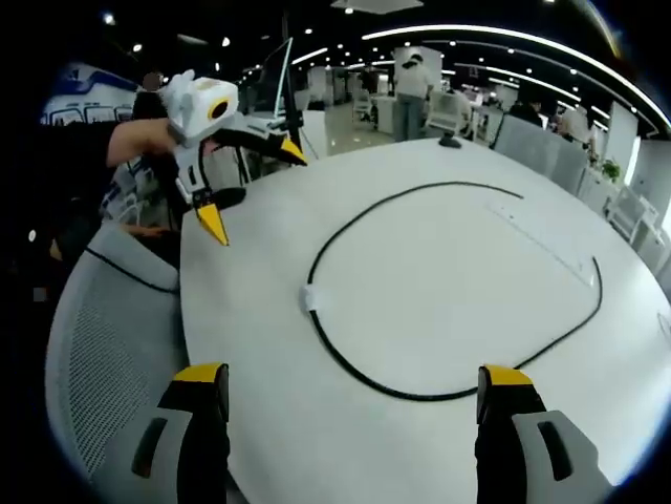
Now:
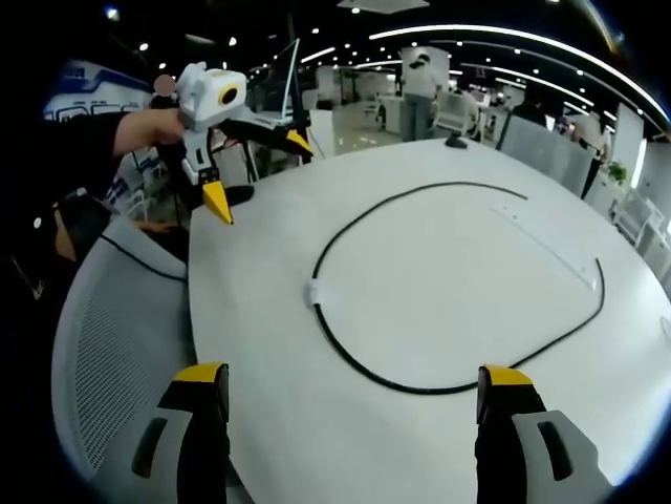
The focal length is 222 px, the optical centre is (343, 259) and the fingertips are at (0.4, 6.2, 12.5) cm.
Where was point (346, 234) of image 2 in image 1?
[341, 237]
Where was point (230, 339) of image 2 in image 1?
[224, 345]
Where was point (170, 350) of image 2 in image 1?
[163, 355]
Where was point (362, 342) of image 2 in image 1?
[360, 349]
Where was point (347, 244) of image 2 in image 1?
[342, 246]
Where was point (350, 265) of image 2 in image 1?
[346, 268]
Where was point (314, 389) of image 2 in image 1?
[311, 397]
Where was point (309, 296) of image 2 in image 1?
[304, 302]
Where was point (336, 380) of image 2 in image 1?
[333, 386]
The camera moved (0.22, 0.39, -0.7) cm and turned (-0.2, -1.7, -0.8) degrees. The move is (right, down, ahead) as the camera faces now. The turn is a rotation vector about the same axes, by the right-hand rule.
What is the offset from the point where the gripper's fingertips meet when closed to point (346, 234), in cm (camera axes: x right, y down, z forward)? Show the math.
Match in image 1: (341, 237)
Lens distortion: small
Corrected for the turn = (341, 237) rotated by (0.2, 1.7, 0.8) degrees = (348, 236)
Shift in x = 348 - 346 = 2 px, too small to triangulate
Depth ≈ 35.7 cm
Right of the camera = (x - centre x) · depth / focal length = (346 - 343) · 35.7 / 222 = 0.5 cm
Down from the camera = (y - centre y) · depth / focal length = (234 - 259) · 35.7 / 222 = -4.0 cm
From the fingertips = (right, down, depth) - fingertips = (0.5, -4.0, 35.7) - (0.4, 6.2, 12.5) = (0.1, -10.2, 23.2) cm
Would the fingertips close on that exact spot? no
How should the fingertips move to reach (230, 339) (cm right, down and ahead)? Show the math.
Match in image 1: (224, 345)
Lens distortion: too large to triangulate
Depth ≈ 22.9 cm
Right of the camera ≈ -13.7 cm
Down from the camera ≈ 9.6 cm
From the fingertips = (right, down, depth) - fingertips = (-13.7, 9.6, 22.9) - (0.4, 6.2, 12.5) = (-14.1, 3.4, 10.4) cm
Would the fingertips close on that exact spot? no
